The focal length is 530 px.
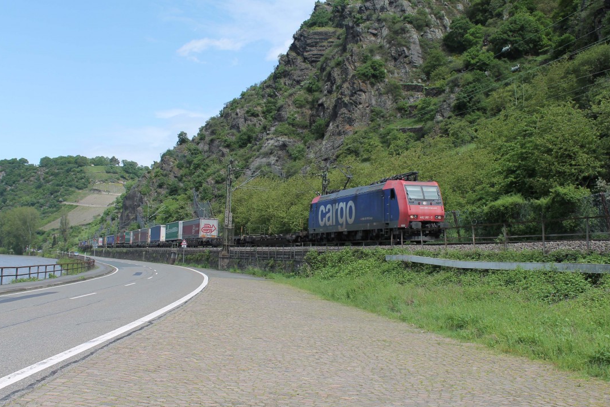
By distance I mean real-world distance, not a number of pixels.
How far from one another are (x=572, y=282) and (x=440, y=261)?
6456 millimetres

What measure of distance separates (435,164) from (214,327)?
42103mm

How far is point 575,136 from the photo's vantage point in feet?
115

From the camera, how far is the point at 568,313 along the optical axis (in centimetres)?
1149

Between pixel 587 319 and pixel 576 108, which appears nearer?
pixel 587 319

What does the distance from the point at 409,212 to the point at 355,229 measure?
5.82 meters

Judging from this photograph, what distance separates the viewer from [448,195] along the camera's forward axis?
1804 inches

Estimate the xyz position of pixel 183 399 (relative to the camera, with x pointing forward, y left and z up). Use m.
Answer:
(5.42, 1.25, -2.02)

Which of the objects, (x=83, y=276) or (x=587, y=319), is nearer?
(x=587, y=319)

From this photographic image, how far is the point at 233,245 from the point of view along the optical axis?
58830 mm

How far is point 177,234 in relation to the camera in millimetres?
78848

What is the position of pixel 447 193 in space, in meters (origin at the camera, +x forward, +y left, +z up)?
(45.96, -12.42, 0.88)

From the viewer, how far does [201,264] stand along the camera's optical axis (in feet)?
192

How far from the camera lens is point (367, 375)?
701 cm

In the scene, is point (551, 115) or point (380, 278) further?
point (551, 115)

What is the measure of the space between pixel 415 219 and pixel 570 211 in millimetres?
8942

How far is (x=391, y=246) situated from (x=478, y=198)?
55.2 ft

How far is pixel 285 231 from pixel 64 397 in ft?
207

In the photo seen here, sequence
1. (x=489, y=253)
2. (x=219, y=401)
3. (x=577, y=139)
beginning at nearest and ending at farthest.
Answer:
(x=219, y=401)
(x=489, y=253)
(x=577, y=139)

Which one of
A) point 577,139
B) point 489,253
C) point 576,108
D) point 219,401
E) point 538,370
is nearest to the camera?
point 219,401

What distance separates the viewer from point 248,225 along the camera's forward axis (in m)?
74.4

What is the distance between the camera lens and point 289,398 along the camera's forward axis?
5.67 metres

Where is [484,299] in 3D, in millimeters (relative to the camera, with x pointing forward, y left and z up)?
(14862, -5073, -2703)
